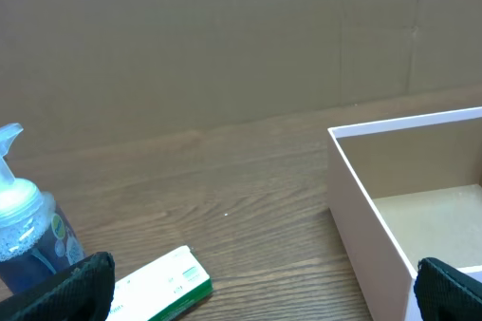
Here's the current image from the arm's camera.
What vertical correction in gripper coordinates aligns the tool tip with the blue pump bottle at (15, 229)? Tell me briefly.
It's 0.074 meters down in the gripper's frame.
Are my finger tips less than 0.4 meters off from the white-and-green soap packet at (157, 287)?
yes
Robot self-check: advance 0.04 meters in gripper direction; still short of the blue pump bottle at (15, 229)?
yes
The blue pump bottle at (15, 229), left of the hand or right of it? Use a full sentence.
Aligning the TCP with the blue pump bottle at (15, 229) requires a shift to the left.
